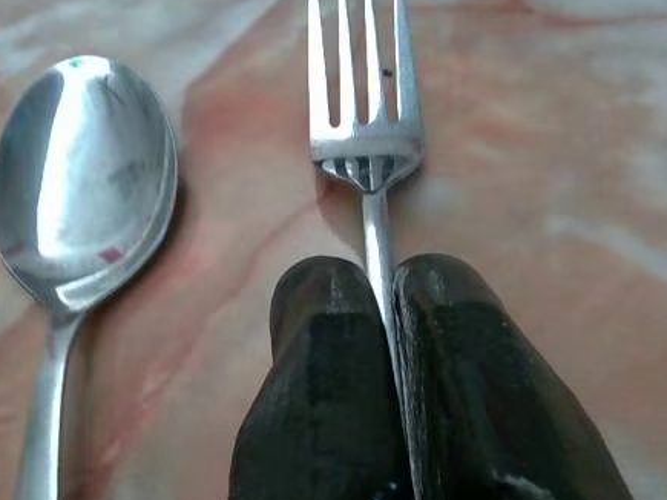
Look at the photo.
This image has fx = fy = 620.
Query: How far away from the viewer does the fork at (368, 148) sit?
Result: 130 millimetres
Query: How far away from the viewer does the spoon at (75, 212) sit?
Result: 121 millimetres
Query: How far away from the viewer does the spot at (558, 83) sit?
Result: 154 millimetres
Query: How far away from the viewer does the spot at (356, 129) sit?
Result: 133 millimetres
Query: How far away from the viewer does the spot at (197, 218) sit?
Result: 134 millimetres
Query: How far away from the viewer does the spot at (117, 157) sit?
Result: 125 millimetres
